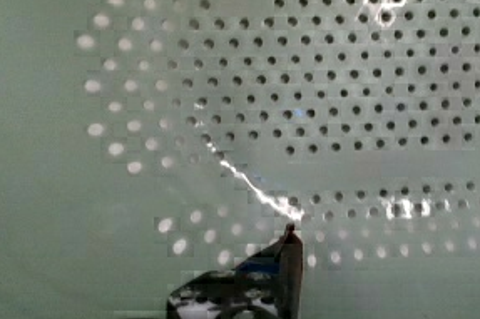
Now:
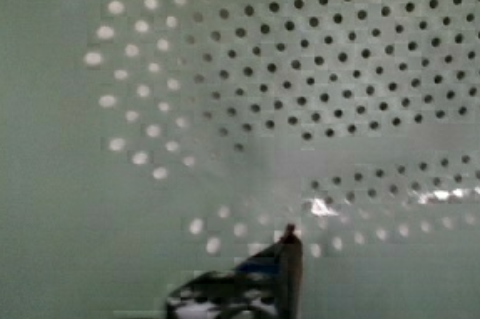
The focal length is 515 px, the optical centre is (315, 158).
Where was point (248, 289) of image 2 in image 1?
on the gripper
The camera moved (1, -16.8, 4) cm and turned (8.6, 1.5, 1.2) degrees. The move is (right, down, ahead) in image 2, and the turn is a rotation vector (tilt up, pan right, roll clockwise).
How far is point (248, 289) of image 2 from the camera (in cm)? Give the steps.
Match in image 1: it moves with the camera, so can't triangulate
Depth by eye ≈ 11.8 cm
